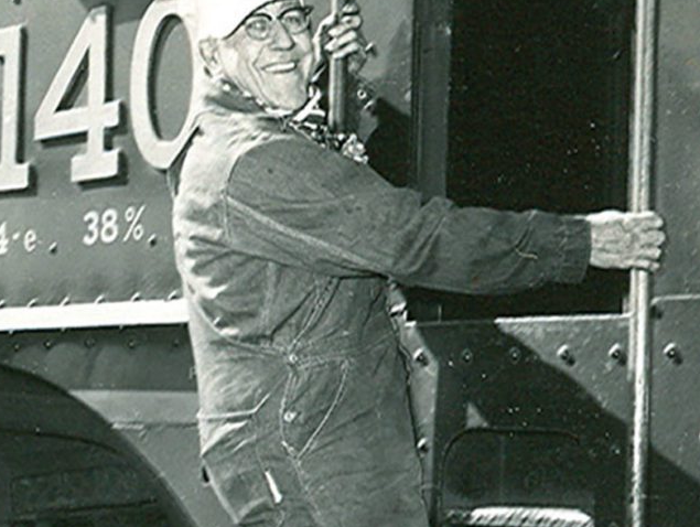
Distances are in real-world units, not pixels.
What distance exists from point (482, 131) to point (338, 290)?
1.63ft

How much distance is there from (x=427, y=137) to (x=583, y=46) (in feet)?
2.03

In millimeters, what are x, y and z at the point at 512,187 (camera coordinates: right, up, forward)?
(303, 141, 3394)

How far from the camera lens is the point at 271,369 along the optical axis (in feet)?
9.66

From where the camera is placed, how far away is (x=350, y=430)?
9.59 ft

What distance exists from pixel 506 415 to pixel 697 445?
14.0 inches

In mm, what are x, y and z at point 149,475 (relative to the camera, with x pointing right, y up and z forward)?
(-392, -414, 3538)

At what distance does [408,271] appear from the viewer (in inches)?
110

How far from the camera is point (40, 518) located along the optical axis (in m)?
4.28

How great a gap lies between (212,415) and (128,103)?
84 centimetres

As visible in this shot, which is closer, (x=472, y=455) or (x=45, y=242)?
(x=472, y=455)

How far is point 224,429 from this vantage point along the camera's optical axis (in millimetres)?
2991

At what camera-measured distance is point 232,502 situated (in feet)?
9.91

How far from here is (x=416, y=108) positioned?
3132mm

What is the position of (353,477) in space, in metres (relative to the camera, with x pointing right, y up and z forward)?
(0.01, -0.34, 2.90)

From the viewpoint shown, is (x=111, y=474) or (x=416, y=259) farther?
(x=111, y=474)

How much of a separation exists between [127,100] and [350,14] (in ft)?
2.21

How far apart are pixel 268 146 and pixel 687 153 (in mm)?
657

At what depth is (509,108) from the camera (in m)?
3.36

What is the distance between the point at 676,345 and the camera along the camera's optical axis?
2717 mm

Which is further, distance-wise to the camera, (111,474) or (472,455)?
(111,474)
